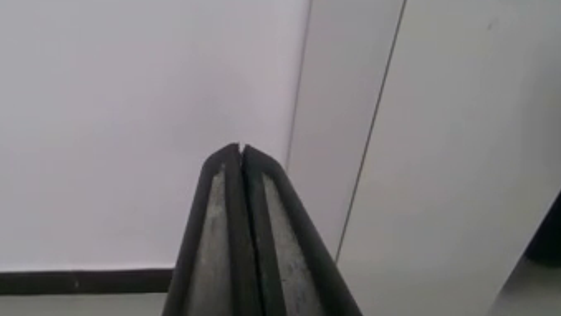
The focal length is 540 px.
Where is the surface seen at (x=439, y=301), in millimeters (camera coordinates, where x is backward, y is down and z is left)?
(-678, 176, -190)

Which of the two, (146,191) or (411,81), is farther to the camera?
(146,191)

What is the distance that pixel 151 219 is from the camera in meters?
0.813

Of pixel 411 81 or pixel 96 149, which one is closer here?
pixel 411 81

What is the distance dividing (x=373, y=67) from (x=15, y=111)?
0.461m

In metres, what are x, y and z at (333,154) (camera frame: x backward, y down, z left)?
(-0.571, -0.002, -0.051)

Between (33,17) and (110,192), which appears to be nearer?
(33,17)

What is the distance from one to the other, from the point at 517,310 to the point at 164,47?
0.662m

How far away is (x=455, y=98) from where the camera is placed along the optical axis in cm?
47.6

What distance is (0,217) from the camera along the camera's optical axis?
75.2cm

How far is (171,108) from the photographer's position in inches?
27.68

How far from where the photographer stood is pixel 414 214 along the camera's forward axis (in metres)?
0.559

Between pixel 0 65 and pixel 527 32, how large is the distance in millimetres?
554

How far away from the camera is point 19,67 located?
622mm

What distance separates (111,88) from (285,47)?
225 millimetres

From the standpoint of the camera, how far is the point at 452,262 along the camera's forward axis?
0.627 meters

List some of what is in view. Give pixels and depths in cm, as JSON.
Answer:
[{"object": "cabinet", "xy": [464, 181], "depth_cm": 54.3}]

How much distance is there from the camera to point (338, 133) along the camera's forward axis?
55.8cm
